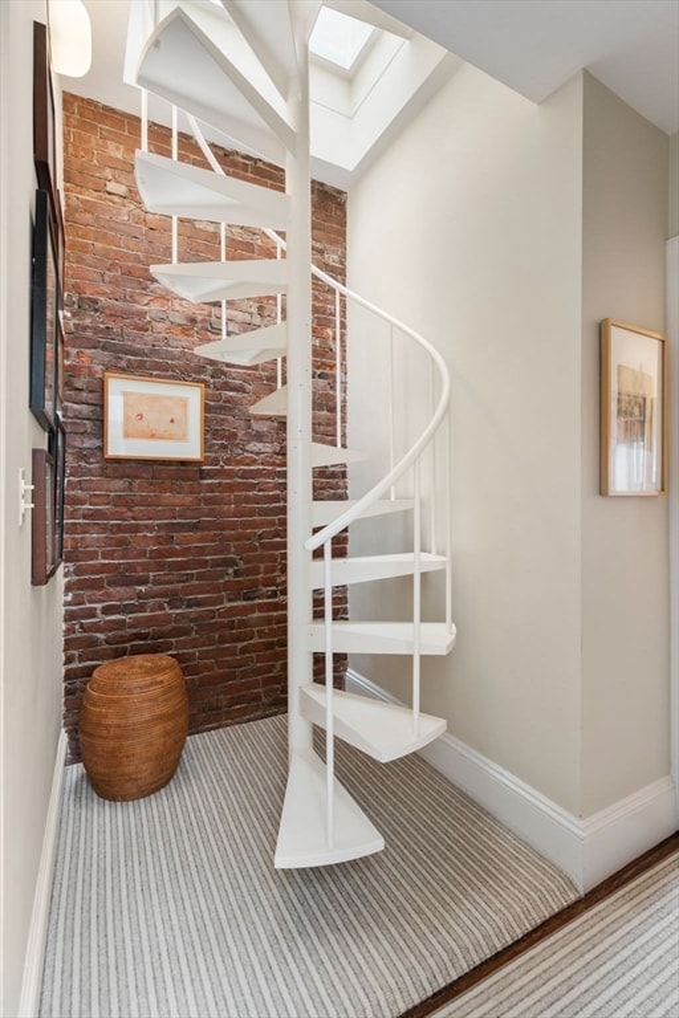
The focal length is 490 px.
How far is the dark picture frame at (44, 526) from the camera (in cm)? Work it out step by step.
Edges: (43, 449), (42, 586)
Real size ≈ 38.9 cm
Size in the image = √((43 - 42)² + (586 - 449)²) = 137 px
Distance = focal length × real size / size in the image = 490 × 38.9 / 137 = 139.1 cm
